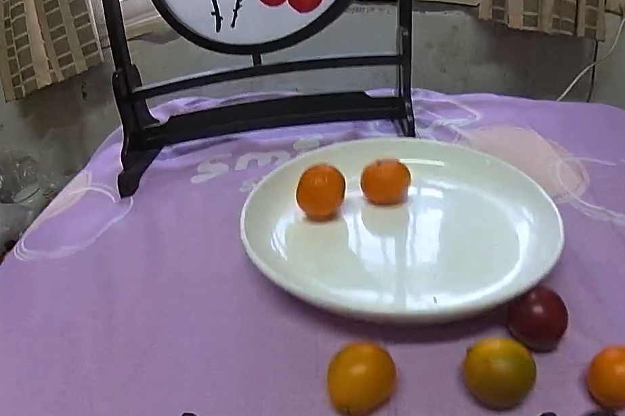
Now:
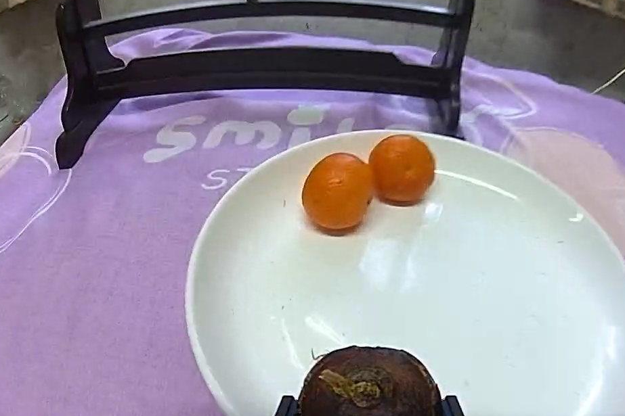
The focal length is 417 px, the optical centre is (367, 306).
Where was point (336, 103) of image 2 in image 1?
[327, 133]
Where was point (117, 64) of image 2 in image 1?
[157, 122]
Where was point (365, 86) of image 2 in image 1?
[346, 118]
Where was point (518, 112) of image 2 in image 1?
[465, 120]
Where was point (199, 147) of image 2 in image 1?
[232, 170]
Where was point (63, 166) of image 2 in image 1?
[124, 195]
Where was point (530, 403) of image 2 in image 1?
[479, 276]
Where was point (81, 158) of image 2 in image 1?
[138, 189]
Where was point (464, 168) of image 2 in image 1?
[420, 156]
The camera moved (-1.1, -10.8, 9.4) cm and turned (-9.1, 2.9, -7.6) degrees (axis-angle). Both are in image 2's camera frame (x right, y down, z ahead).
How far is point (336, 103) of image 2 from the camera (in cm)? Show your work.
In image 1: (327, 133)
Lens distortion: too large to triangulate
Estimated depth: about 34.4 cm
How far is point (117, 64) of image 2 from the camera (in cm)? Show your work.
In image 1: (157, 122)
Lens distortion: too large to triangulate
Estimated depth: about 31.3 cm
